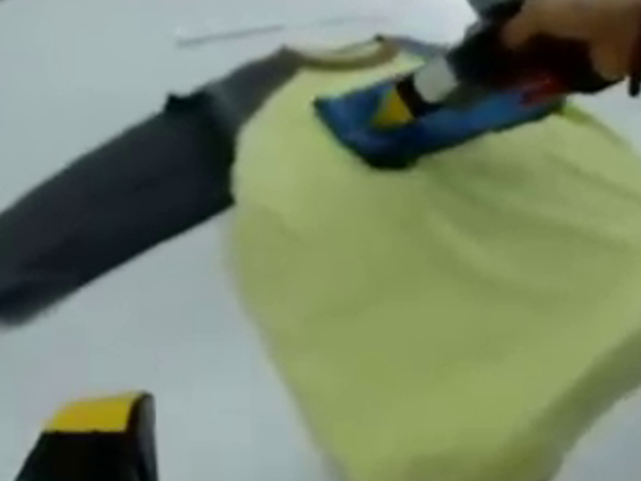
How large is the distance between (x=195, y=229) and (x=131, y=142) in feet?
0.38

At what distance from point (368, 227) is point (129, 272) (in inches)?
5.59

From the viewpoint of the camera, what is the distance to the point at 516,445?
0.17 meters

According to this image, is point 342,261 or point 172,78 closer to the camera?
point 342,261

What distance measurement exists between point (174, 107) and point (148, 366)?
0.754 feet

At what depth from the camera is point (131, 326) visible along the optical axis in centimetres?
22.0

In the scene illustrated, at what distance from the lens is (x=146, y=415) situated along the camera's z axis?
0.10 meters

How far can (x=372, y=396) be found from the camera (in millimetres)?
193

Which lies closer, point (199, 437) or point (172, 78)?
point (199, 437)

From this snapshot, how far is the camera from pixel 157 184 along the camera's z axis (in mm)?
292

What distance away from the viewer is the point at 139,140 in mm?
328

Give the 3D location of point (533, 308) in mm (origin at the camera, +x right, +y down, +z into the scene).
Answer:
(111, 38, 221)

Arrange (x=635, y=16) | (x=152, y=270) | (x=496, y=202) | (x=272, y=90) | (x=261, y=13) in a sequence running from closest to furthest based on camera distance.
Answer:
(x=635, y=16), (x=152, y=270), (x=496, y=202), (x=272, y=90), (x=261, y=13)

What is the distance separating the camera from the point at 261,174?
297mm

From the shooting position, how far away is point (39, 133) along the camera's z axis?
344mm

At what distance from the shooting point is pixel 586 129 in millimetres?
356

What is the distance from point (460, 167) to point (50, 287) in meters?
0.28

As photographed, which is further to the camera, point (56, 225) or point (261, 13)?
point (261, 13)

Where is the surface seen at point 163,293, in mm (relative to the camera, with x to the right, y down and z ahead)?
(-86, 29, 235)

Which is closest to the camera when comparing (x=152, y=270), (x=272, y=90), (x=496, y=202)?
(x=152, y=270)

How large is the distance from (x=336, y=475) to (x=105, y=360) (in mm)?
124

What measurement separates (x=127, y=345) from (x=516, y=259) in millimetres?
219

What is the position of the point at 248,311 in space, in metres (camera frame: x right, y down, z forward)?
(-0.037, 0.036, 0.229)
